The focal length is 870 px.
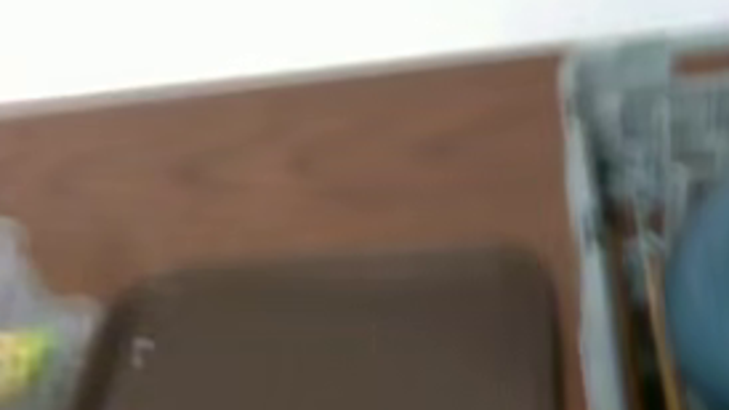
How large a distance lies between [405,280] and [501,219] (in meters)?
0.081

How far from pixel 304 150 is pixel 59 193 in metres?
0.199

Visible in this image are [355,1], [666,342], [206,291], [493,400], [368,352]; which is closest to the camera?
[666,342]

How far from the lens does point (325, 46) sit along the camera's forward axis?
0.720m

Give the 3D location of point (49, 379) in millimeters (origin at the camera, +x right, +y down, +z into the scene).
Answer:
(-198, 112, 581)

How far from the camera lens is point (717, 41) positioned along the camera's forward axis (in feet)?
1.679

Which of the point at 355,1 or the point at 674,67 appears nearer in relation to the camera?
the point at 674,67

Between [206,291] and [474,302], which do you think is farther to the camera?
[206,291]

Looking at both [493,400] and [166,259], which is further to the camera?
[166,259]

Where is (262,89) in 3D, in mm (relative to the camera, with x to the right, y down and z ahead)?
(-83, -97, 753)

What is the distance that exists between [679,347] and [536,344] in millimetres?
112

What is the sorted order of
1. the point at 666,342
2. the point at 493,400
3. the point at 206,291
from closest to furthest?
the point at 666,342, the point at 493,400, the point at 206,291

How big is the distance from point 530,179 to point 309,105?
8.16 inches

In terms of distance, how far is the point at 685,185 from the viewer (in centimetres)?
55.8

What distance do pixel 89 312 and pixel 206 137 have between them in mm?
179

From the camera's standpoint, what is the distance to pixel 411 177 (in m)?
0.644

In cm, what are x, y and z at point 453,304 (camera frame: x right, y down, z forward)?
(5.9, 6.4, 55.5)

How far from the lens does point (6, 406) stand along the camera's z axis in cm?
57.3

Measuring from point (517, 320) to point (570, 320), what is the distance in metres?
0.033

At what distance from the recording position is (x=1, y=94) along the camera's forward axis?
0.795 meters

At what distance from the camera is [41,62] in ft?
2.510

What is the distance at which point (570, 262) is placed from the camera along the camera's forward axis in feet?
1.820

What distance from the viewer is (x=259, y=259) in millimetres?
624
